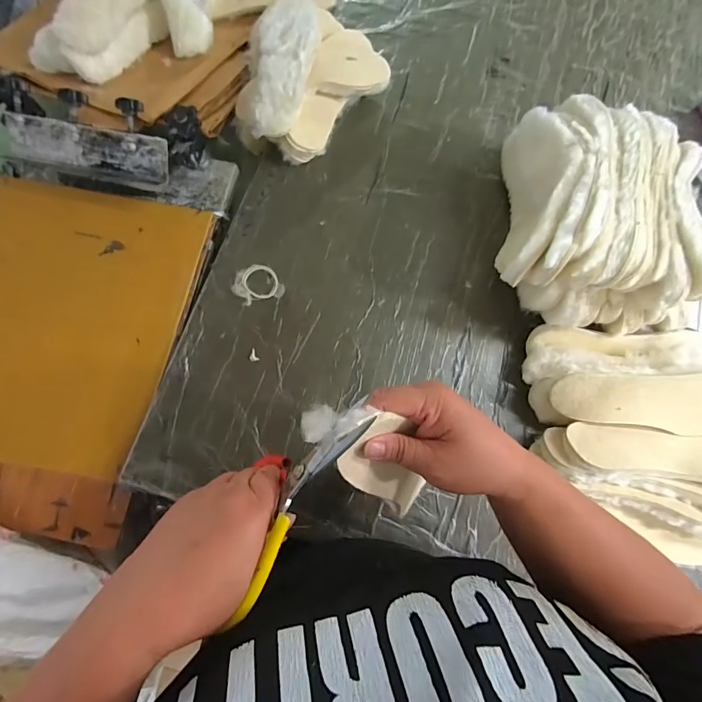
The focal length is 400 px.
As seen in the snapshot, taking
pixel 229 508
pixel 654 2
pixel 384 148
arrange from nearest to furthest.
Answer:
pixel 229 508
pixel 384 148
pixel 654 2

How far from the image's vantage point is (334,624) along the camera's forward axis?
23.9 cm

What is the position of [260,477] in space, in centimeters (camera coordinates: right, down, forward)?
(-6.8, 9.3, 30.0)

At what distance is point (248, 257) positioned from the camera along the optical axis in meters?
0.58

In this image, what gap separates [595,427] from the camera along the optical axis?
20.80 inches

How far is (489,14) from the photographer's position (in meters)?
0.73

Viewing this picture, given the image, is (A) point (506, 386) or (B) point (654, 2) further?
(B) point (654, 2)

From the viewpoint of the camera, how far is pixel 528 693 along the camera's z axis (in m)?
0.20

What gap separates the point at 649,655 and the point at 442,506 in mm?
279

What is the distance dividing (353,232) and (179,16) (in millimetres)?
430

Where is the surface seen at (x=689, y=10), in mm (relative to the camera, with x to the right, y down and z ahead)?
(664, -672, 767)

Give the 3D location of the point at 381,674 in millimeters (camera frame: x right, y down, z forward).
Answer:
(15, 167, 218)

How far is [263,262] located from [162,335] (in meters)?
0.18

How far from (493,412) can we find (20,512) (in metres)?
0.63

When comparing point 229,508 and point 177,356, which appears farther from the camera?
point 177,356

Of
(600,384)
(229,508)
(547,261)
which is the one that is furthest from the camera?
(600,384)

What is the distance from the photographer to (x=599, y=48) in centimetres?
73.7

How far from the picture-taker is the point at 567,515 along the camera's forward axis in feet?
0.95

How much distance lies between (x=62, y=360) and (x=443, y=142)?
0.69 m

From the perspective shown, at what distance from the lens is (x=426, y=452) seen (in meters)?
0.28

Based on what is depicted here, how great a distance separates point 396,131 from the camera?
66.4 centimetres

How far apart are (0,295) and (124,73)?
39.3cm
